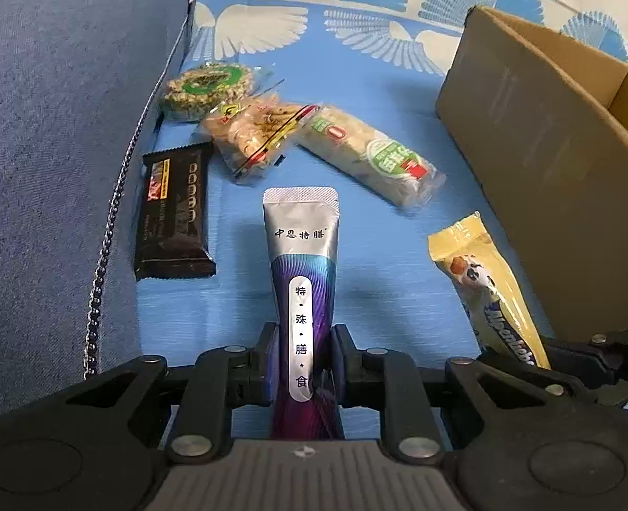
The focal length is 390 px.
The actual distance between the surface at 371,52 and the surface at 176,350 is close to 44.9 cm.
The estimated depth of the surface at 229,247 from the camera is 23.3 cm.
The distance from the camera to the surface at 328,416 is 13.1 cm.
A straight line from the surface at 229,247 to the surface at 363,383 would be 15.4 cm long.
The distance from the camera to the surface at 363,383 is 9.9 cm.
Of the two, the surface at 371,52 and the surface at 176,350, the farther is the surface at 371,52.
